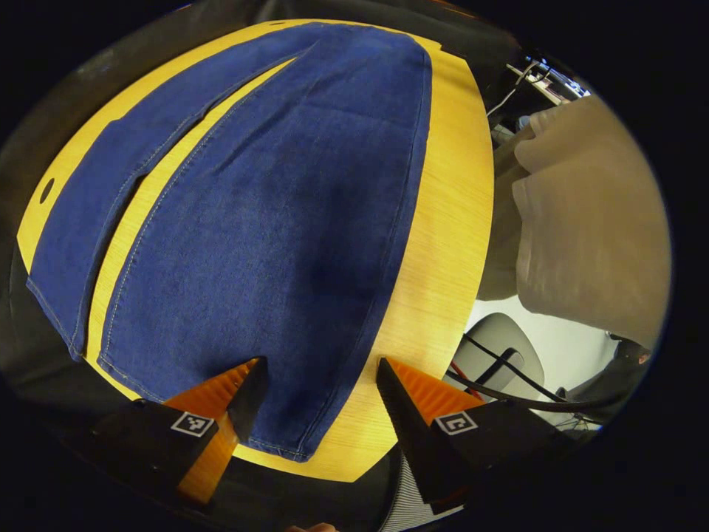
Prompt: What's the depth to the surface at [296, 416]? A rough figure will do. Write numbers in words.
Response: Eleven centimetres.

Prompt: The surface at [374, 400] — depth? A rough figure will do. Write numbers in words.
Response: Twelve centimetres.

Prompt: Looking at this photo, what's the depth of the surface at [363, 442]? A rough figure will do. Write numbers in words.
Response: Twelve centimetres.

Prompt: Tell me if the surface at [225, 261] is nearer to the camera than 18 centimetres. Reply YES or NO.
Response: YES.

Prompt: Depth estimate for the surface at [266, 193], please. A rough figure will do. Write numbers in words.
Response: Thirteen centimetres.

